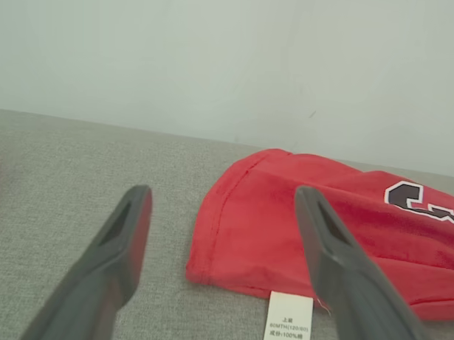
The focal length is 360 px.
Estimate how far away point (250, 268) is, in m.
0.226
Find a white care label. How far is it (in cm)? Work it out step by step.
Position in the image: (289, 306)
Edge pixels: (267, 317), (311, 324)
Apparent size = sqrt((311 - 267)^2 + (324 - 317)^2) = 45 px
Actual size: about 2.6 cm
Depth = focal length * actual size / apparent size = 360 * 2.6 / 45 = 20.8 cm
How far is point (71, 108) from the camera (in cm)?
59.8
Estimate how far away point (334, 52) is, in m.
0.576
